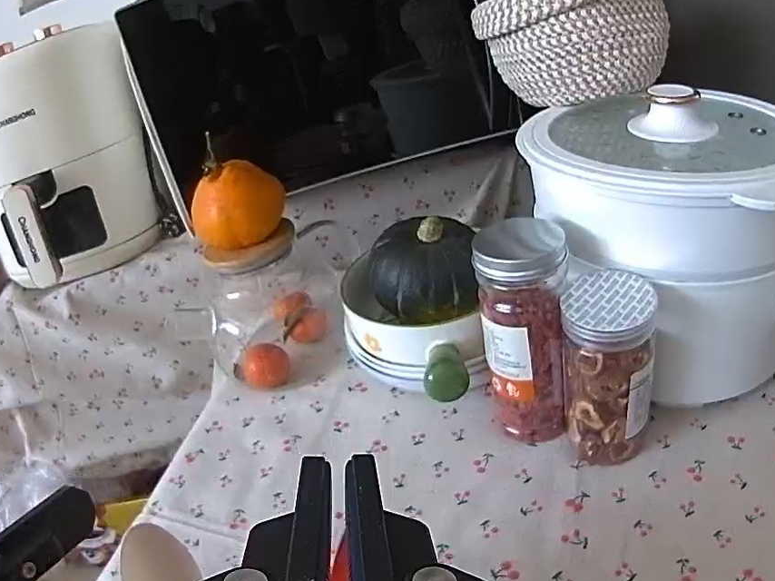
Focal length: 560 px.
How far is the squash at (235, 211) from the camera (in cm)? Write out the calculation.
Actual span ~ 7.3 cm
Endpoints: (226, 250), (247, 162)
Span in pixels = sqrt((247 - 226)**2 + (250 - 162)**2) = 90 px
Distance from the camera = focal length * actual span / span in pixels = 560 * 7.3 / 90 = 45.4 cm
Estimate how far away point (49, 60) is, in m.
0.49
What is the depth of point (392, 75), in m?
0.52
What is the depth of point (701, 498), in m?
0.29
